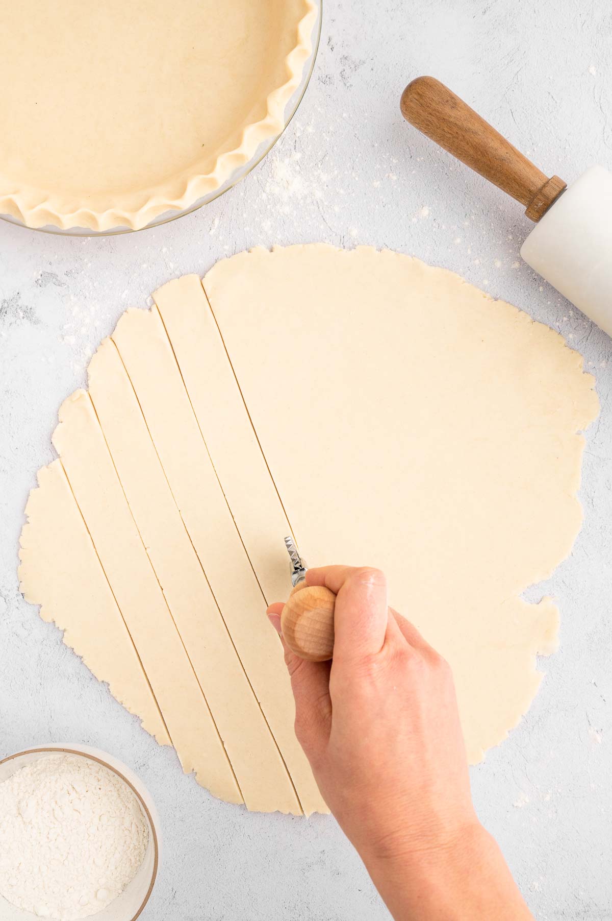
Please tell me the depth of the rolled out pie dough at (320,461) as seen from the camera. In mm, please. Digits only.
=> 530
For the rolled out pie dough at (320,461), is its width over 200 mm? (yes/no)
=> Yes.
